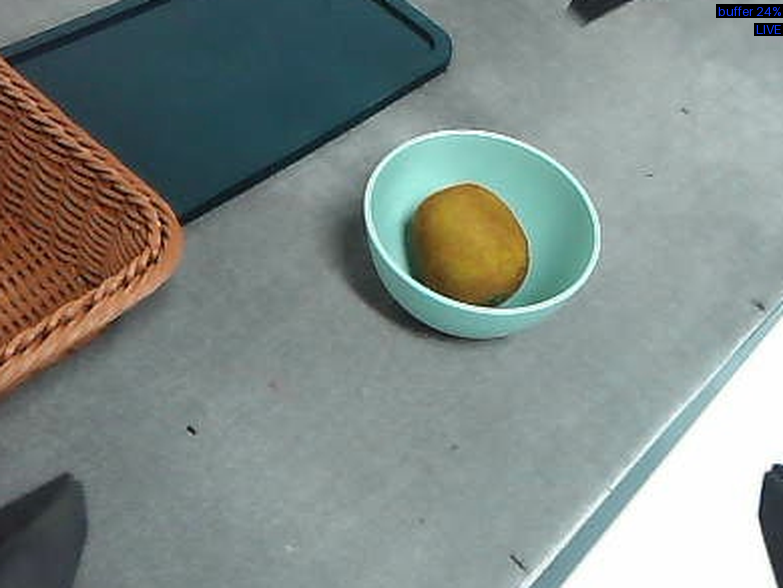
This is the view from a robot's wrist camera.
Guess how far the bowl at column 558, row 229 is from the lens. About 48.8 centimeters.
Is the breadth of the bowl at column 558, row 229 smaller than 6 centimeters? Nope.
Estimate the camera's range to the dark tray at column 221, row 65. About 56.1 centimeters.
